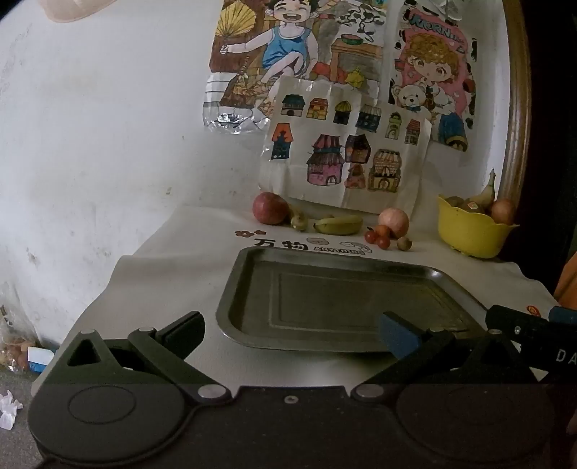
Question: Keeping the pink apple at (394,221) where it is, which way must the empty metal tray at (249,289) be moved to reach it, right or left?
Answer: right

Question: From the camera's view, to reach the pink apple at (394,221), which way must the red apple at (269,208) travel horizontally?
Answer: right

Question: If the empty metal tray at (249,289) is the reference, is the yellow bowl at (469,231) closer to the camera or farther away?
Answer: farther

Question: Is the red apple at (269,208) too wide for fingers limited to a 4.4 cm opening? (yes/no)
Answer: Yes.

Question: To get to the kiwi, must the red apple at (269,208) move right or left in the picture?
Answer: right

